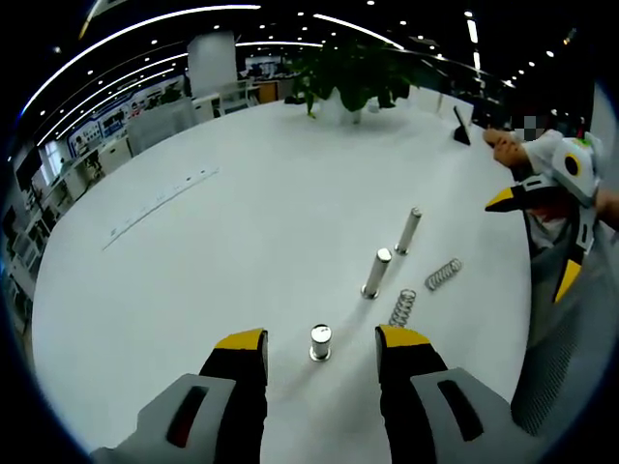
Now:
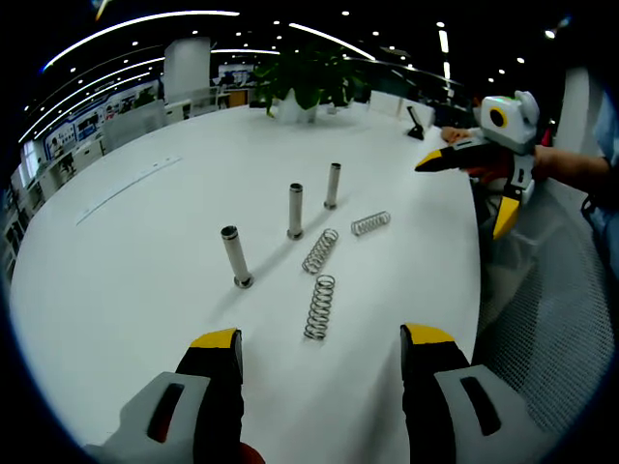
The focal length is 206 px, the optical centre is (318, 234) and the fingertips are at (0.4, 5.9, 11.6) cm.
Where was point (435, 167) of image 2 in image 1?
[505, 207]
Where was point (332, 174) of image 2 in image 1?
[410, 223]
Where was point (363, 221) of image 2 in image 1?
[436, 273]
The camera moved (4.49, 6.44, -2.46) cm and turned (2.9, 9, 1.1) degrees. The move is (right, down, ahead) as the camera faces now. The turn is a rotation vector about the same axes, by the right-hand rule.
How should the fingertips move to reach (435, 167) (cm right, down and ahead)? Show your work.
Match in image 1: (505, 207)
Lens distortion: large, but it mostly cancels out here
Corrected for the turn = (505, 207) rotated by (-2.9, -9, -1.1) degrees = (452, 217)
Parallax in y = 217 - 167 = 50 px
Pixels from centre = 217 - 234 = -17 px
Depth = (focal length * move down - pixels from centre * move ahead) / parallax = (206 * 6.44 - (-17) * (-2.46)) / 50 = (1326.64 - 41.82) / 50 = 1284.82 / 50 = 25.7 cm
Right of the camera ≈ 17.3 cm
Down from the camera ≈ -10.0 cm
From the fingertips = (right, down, depth) - fingertips = (17.3, -10.0, 25.7) - (0.4, 5.9, 11.6) = (16.9, -15.9, 14.1) cm
Between the fingers? no
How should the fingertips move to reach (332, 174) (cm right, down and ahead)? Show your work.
Match in image 1: (410, 223)
Lens distortion: small
Corrected for the turn = (410, 223) rotated by (-2.9, -9, -1.1) degrees = (373, 232)
Parallax in y = 232 - 174 = 58 px
Pixels from centre = 232 - 234 = -2 px
Depth = (focal length * move down - pixels from centre * move ahead) / parallax = (206 * 6.44 - (-2) * (-2.46)) / 58 = (1326.64 - 4.92) / 58 = 1321.72 / 58 = 22.8 cm
Right of the camera ≈ 1.6 cm
Down from the camera ≈ -6.9 cm
From the fingertips = (right, down, depth) - fingertips = (1.6, -6.9, 22.8) - (0.4, 5.9, 11.6) = (1.2, -12.8, 11.2) cm
Between the fingers? no
